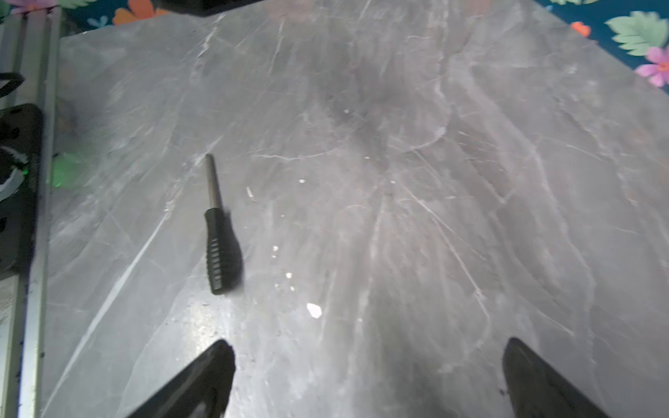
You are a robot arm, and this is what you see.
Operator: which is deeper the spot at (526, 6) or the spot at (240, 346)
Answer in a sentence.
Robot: Of the spot at (526, 6) and the spot at (240, 346), the one farther from the camera is the spot at (526, 6).
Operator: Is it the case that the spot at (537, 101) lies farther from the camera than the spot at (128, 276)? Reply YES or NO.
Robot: YES.
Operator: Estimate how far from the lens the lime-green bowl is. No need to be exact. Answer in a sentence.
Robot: I can't find the lime-green bowl in this picture.
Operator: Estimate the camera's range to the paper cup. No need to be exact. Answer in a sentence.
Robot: This image doesn't seem to have a paper cup in it.
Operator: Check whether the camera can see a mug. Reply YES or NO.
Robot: NO.
